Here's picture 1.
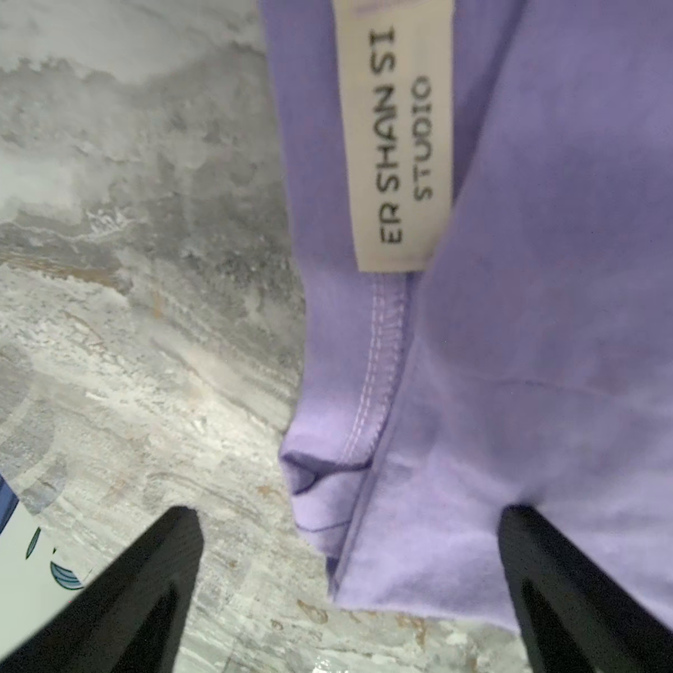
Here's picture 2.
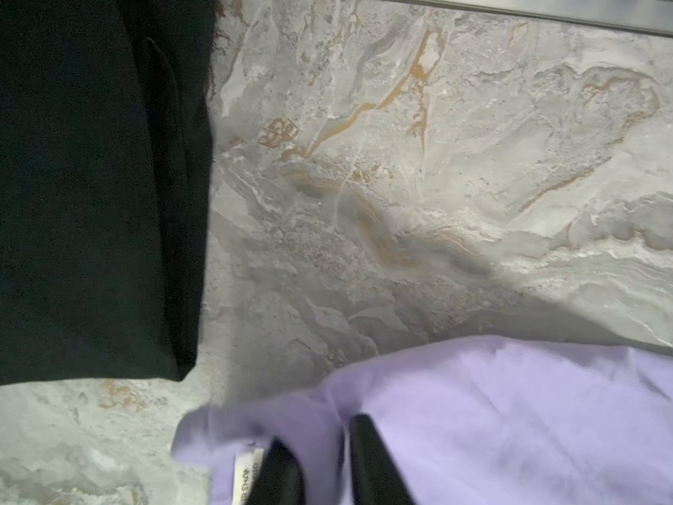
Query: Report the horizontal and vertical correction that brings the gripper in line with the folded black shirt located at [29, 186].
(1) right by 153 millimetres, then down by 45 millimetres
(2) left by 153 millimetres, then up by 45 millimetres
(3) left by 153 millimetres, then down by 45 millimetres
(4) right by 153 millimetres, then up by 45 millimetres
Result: 2
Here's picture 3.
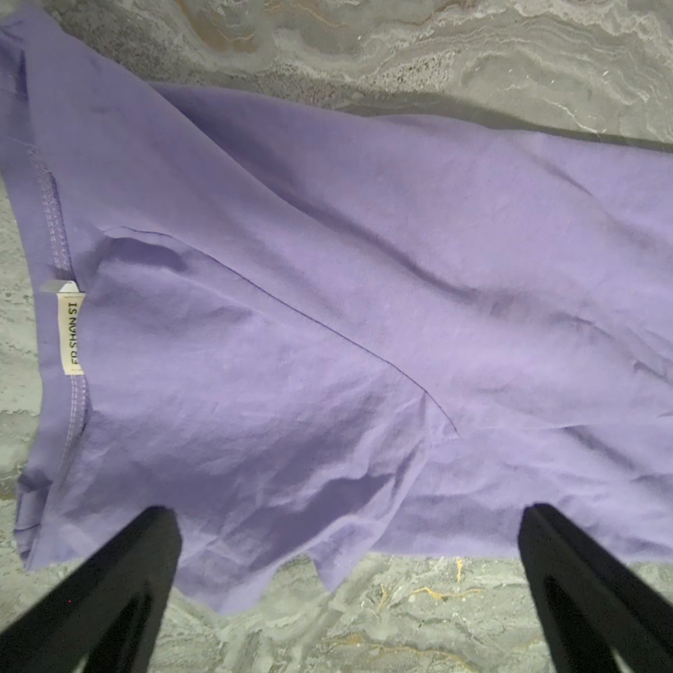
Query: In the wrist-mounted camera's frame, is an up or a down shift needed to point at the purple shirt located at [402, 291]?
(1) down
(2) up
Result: 2
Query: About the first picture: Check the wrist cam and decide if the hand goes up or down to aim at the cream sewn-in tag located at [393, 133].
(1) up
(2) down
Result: 1
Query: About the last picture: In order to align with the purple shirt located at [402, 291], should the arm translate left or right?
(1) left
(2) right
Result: 2
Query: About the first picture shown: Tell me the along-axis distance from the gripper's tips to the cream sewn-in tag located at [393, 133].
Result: 9 millimetres.
